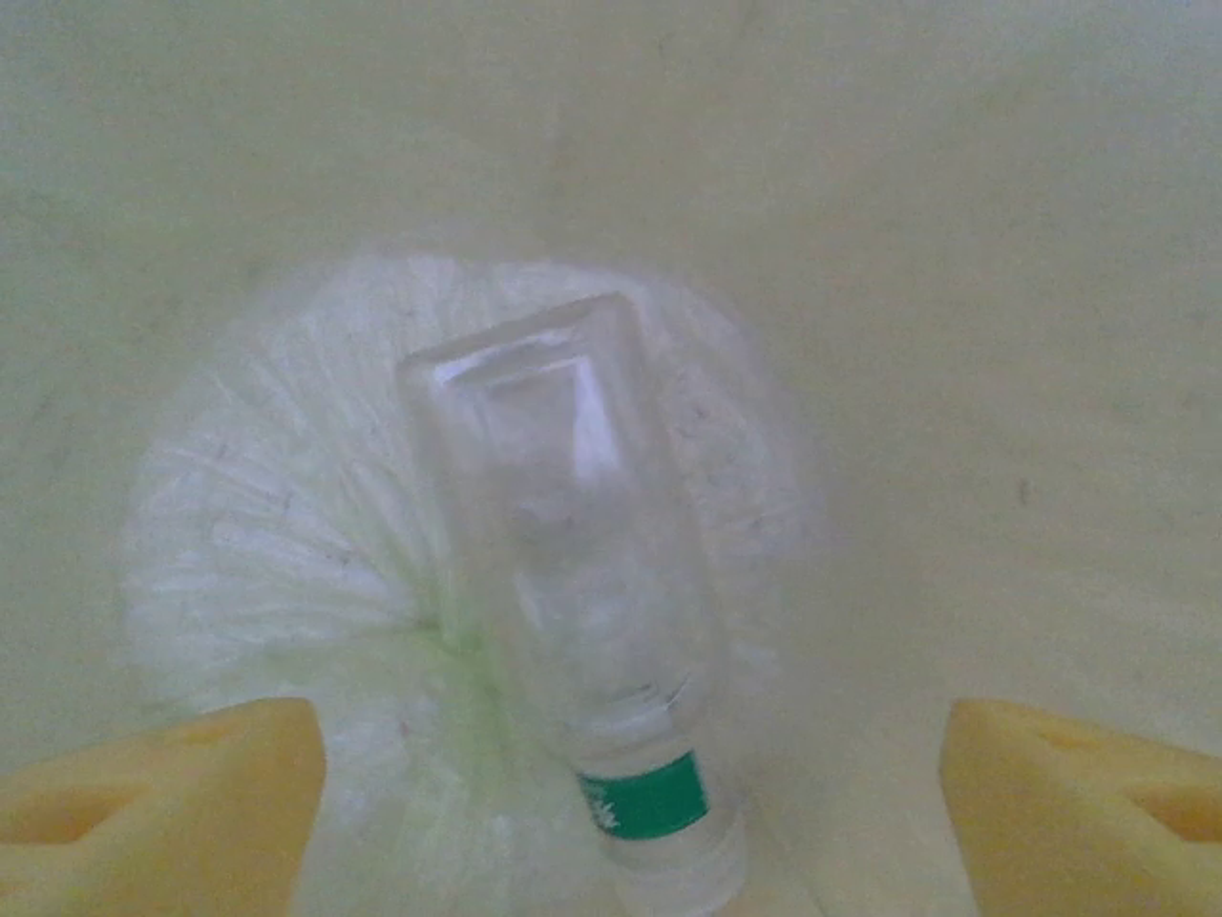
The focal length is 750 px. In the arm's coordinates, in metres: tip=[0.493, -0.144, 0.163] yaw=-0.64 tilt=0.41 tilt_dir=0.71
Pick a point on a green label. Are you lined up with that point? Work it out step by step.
Green label: at (650, 799)
Spot straight below the gripper: (590, 567)
Offset right in the picture ≈ 0.014 m
Offset up in the picture ≈ -0.059 m
Picture right, in the arm's axes = (cos(yaw), sin(yaw)) = (cos(-0.64), sin(-0.64)) = (0.802, -0.597)
Picture up, in the arm's axes = (-sin(yaw), cos(yaw)) = (0.597, 0.802)
Move = offset right · picture right + offset up · picture up = 0.014 · (0.802, -0.597) + (-0.059) · (0.597, 0.802) = (-0.024, -0.056) m
Goal = tip + move = (0.493, -0.144) + (-0.024, -0.056) = (0.469, -0.200) m
Distance to move = √((-0.024)² + (-0.056)²) = 0.061 m
Lined up (within 0.02 m)? 0.061 ≥ 0.02, so no
